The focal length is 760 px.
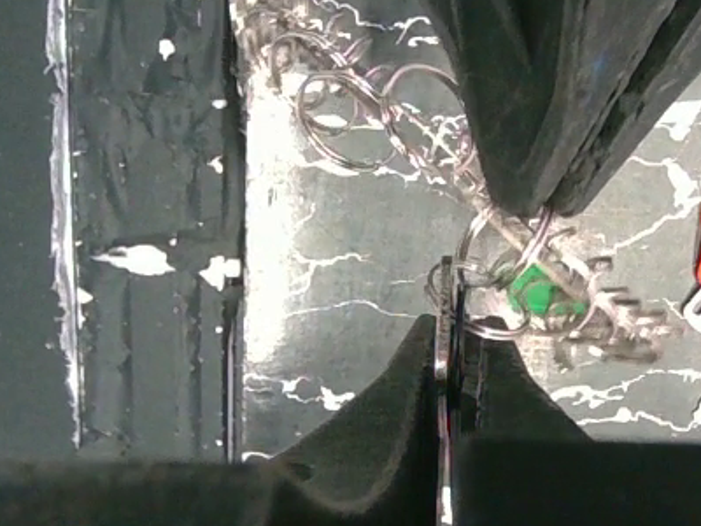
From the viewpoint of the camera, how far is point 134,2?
1.064 ft

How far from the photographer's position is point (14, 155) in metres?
0.341

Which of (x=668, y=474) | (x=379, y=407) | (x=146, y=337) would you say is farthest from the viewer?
(x=146, y=337)

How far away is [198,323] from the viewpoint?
355mm

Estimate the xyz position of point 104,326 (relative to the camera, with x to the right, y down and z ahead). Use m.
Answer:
(-0.104, 0.027, 0.357)

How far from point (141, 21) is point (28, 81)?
2.01 inches

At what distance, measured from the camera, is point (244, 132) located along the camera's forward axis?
1.097ft

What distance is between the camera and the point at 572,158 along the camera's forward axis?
0.369 ft

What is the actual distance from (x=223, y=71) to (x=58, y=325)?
0.131 m

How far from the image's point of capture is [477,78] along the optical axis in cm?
12.1

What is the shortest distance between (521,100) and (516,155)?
0.011 m

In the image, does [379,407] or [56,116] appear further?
[56,116]

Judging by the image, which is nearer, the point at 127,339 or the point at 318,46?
the point at 318,46

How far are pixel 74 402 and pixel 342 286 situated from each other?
0.422 feet

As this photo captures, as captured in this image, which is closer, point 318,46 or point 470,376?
point 470,376

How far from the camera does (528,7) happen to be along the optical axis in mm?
100

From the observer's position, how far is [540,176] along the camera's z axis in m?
0.115

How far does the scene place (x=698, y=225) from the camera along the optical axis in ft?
1.054

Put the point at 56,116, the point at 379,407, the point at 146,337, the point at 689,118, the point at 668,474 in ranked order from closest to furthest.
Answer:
the point at 668,474
the point at 379,407
the point at 689,118
the point at 56,116
the point at 146,337

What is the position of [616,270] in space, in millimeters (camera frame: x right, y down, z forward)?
(120, 4, 330)

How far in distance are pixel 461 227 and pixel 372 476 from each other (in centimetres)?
26.5

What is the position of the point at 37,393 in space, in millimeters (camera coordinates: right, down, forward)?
(-133, 57, 365)

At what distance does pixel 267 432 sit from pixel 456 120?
16.5 cm
